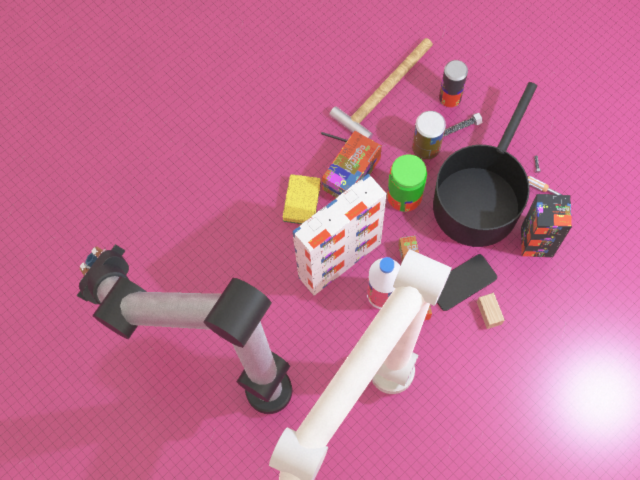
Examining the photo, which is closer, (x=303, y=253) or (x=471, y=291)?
(x=303, y=253)

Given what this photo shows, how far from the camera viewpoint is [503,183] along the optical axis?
219.3 centimetres

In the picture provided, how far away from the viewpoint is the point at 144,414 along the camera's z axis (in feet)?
6.661

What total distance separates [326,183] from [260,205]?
162 mm

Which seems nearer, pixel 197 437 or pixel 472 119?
pixel 197 437

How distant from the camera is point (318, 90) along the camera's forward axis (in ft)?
7.513

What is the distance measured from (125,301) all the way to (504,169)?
3.116 feet

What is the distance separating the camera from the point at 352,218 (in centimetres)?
186.6

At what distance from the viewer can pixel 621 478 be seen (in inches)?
77.36

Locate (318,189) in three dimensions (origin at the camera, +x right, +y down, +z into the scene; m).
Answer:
(-0.003, -0.114, 2.173)

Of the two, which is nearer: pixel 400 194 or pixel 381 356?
pixel 381 356

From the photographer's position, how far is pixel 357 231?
1953 mm

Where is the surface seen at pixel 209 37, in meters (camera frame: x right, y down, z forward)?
(-0.269, -0.493, 2.347)

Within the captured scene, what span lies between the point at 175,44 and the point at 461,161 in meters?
0.753

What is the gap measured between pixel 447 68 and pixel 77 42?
2.961ft

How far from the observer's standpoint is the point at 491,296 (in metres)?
2.066

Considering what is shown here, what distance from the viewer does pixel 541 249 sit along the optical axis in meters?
2.088
